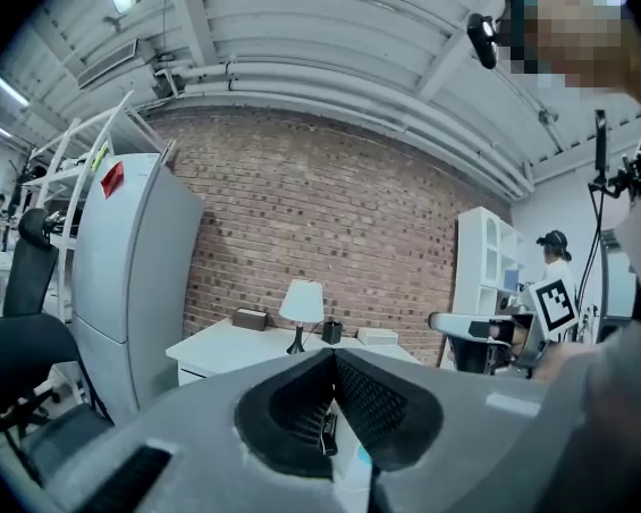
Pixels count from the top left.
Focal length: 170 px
is the black container near column 330, row 333 closer than 1800 millimeters to the camera
(yes/no) Answer: Yes.
distance from camera to the surface at column 266, row 253 in mm? Just the number. Answer: 1163
Which is the more distant of the surface at column 391, row 199 and the surface at column 186, row 245? Answer: surface at column 391, row 199
Distance of the black container near column 330, row 333 relative to the surface at column 186, row 245 in mm? Just the number. Answer: 1061
Depth to the surface at column 283, row 272, please. Use mm. Just the number. Answer: 1162
What's the distance to the surface at column 313, row 293 from the camera position in mm? Just the number. Answer: 766
the depth at the surface at column 342, row 312 in mm? Just the number. Answer: 1179
How far is the surface at column 296, row 286 from me, looking through this camera in mm? Just the number. Answer: 770
